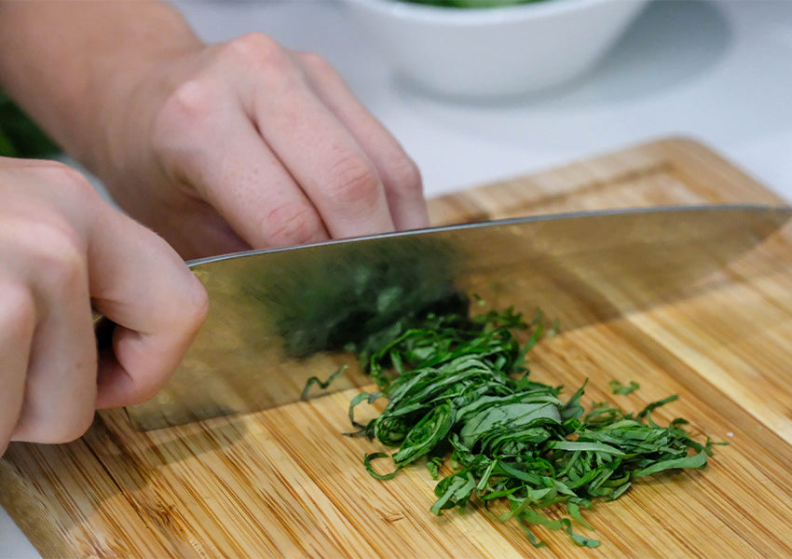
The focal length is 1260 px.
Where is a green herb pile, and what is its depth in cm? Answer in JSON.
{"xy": [509, 426], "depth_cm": 39.8}
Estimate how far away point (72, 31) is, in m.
0.519
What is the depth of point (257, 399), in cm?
42.7
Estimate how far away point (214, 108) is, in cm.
43.0
